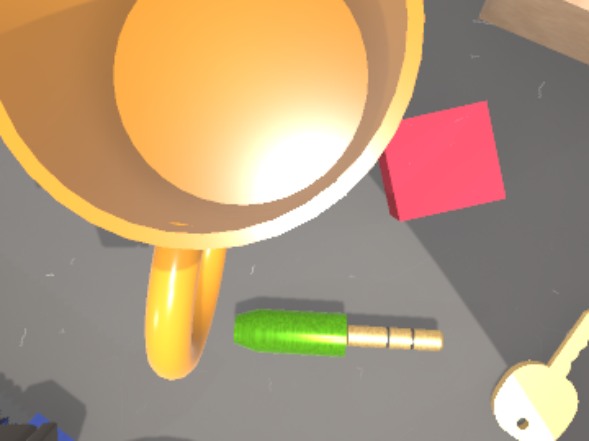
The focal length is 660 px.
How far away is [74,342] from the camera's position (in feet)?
0.70

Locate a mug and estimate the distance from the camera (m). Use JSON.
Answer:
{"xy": [195, 38], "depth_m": 0.200}

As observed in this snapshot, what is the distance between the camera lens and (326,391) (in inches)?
8.39

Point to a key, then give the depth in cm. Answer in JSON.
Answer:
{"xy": [544, 389], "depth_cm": 20.8}

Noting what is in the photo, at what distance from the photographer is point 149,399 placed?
0.704 feet

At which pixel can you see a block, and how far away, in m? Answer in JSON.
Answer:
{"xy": [440, 164], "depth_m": 0.183}

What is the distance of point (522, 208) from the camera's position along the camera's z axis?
207 millimetres

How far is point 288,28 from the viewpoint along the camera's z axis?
0.653ft

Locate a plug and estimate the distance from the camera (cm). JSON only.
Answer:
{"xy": [323, 334], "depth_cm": 19.8}
